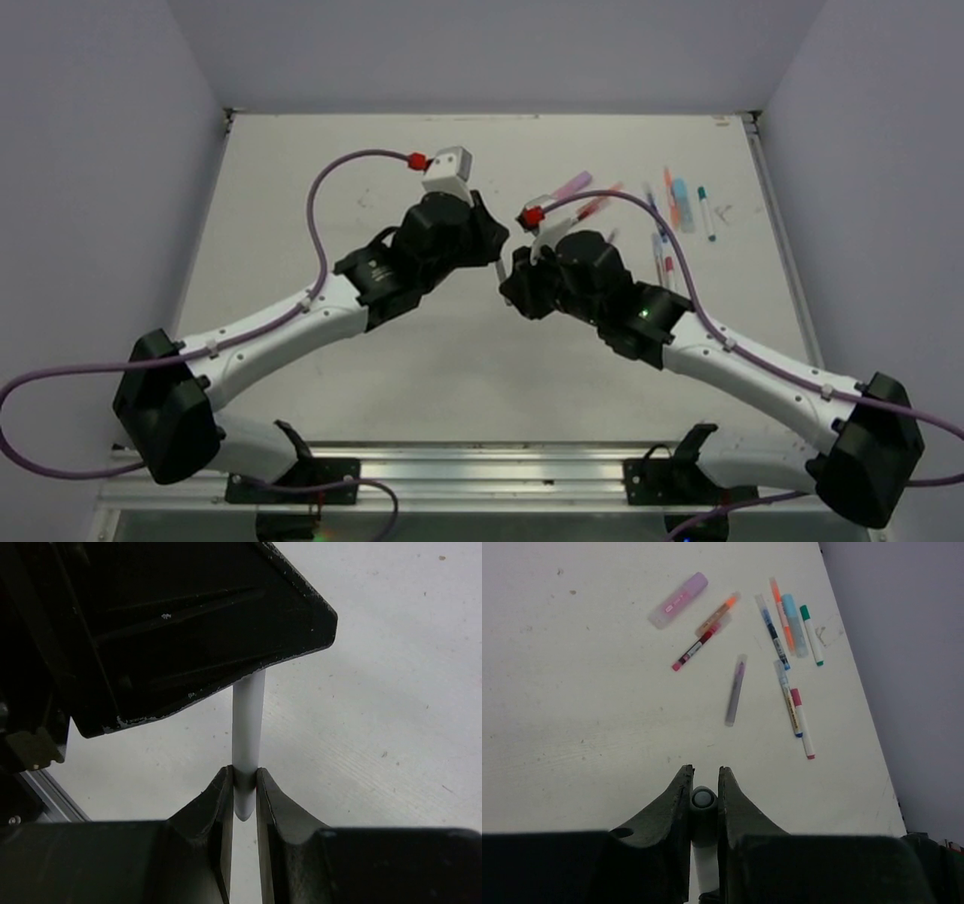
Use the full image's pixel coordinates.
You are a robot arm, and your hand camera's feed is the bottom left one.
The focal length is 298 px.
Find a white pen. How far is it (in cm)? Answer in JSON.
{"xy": [247, 723], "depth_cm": 12.3}
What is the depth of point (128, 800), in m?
0.35
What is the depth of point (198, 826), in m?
0.08
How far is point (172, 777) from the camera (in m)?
0.35
